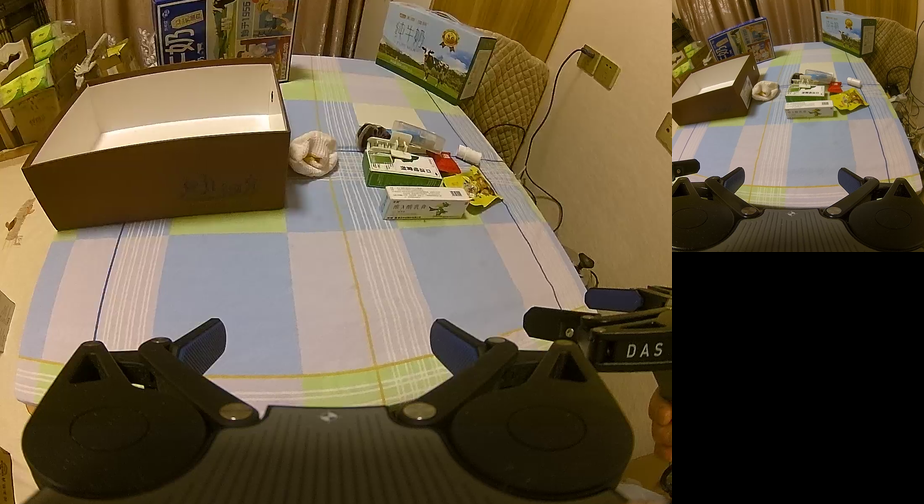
Please report the distance between the lens and the small white bottle at <854, 81>.
a. 86.1 cm b. 45.6 cm

b

which one closer to camera, the red sachet at <834, 86> or the point at <831, 131>?
a. the point at <831, 131> b. the red sachet at <834, 86>

a

I need to know which of the white carton at <809, 109> and the point at <756, 37> is farther from the camera.
a. the point at <756, 37> b. the white carton at <809, 109>

a

